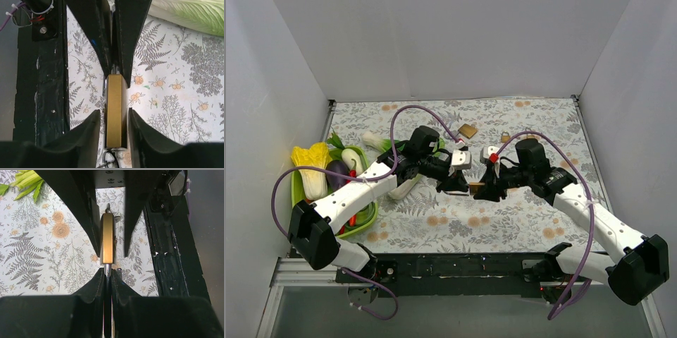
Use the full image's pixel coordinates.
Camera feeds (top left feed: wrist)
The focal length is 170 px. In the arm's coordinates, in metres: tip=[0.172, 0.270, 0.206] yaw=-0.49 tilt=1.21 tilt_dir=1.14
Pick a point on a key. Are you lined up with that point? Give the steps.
Key: pixel (110, 163)
Going straight down, the gripper lands at: (114, 113)
Gap right in the picture ≈ -0.037 m
Gap up in the picture ≈ -0.056 m
Picture right, in the arm's axes = (cos(yaw), sin(yaw)) = (cos(-0.49), sin(-0.49)) = (0.882, -0.471)
Picture up, in the arm's axes = (-sin(yaw), cos(yaw)) = (0.471, 0.882)
Move = gap right * picture right + gap up * picture up = -0.037 * (0.882, -0.471) + (-0.056) * (0.471, 0.882) = (-0.059, -0.032) m
Target = tip + move = (0.172, 0.270) + (-0.059, -0.032) = (0.113, 0.238) m
Length of the move = sqrt((-0.059)^2 + (-0.032)^2) = 0.067 m
Lined up (within 0.02 m)? 0.067 >= 0.02, so no
